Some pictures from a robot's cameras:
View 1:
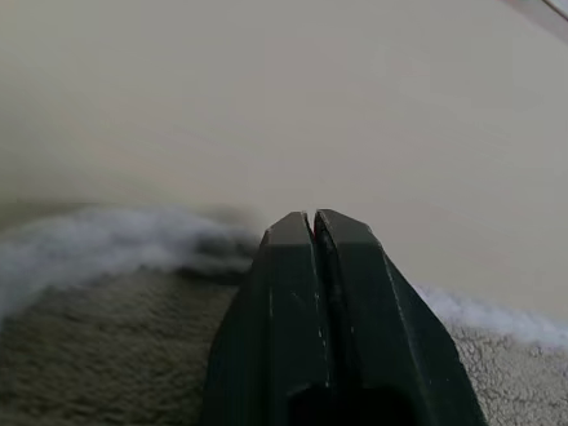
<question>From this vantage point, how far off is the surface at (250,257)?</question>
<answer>The surface at (250,257) sits about 9.4 cm away.</answer>
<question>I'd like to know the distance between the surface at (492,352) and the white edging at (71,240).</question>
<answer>8.8 cm or so.</answer>
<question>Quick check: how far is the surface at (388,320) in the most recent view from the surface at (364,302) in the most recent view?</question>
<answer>About 0.4 cm, straight-line.</answer>
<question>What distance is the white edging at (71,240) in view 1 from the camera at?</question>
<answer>Its depth is about 7.9 cm.</answer>
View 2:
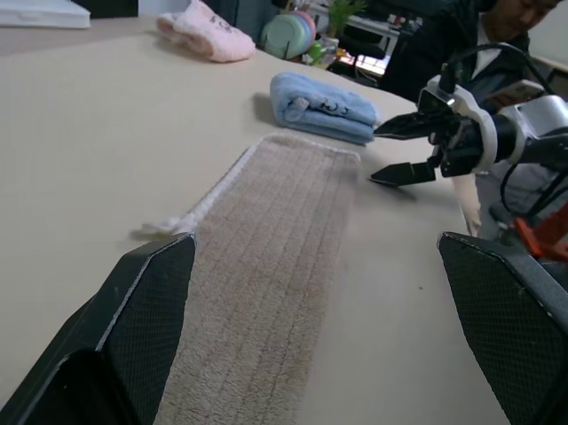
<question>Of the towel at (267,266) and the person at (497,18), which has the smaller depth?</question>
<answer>Closer: the towel</answer>
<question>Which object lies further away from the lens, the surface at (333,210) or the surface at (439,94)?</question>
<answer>It would be the surface at (439,94).</answer>
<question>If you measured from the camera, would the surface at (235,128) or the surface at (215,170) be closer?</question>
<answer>The surface at (215,170) is nearer.</answer>
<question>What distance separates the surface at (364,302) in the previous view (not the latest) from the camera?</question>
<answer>It's about 6.8 cm away.</answer>
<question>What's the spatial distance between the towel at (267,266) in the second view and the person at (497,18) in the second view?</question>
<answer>Around 135.7 cm.</answer>
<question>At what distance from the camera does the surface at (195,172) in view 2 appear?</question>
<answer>It's 31.4 cm away.</answer>
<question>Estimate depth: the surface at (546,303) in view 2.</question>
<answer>Roughly 6.2 cm.</answer>
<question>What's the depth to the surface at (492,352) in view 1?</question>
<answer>Approximately 11.1 cm.</answer>
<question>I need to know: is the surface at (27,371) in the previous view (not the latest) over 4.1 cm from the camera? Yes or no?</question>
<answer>Yes</answer>
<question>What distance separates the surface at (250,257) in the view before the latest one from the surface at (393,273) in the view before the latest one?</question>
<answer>Best guess: 2.9 cm.</answer>
